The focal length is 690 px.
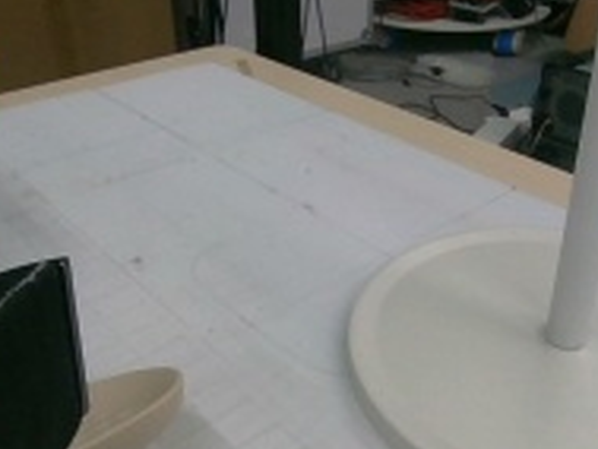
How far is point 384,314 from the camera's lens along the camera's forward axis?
33.9 centimetres

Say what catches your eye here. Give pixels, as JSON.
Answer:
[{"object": "spoon", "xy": [115, 412]}]

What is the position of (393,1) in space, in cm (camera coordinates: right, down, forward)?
(42.0, -97.9, 305.7)

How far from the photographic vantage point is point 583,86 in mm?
1619

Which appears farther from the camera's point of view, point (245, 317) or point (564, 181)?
point (564, 181)

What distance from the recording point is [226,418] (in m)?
0.30

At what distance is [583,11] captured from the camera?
9.141 ft

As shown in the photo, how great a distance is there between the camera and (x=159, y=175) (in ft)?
1.68

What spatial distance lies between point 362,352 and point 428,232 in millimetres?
140

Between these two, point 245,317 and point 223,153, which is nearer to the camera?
point 245,317

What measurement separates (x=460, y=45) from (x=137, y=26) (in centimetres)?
152.9

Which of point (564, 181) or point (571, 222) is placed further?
point (564, 181)

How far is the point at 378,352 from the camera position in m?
0.31

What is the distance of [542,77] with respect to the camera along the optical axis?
5.666 feet

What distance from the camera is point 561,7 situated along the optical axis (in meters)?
3.16

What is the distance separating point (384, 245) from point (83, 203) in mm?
210

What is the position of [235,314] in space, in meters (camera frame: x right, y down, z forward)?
(-0.033, 0.048, 0.364)

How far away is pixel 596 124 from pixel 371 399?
14.5cm
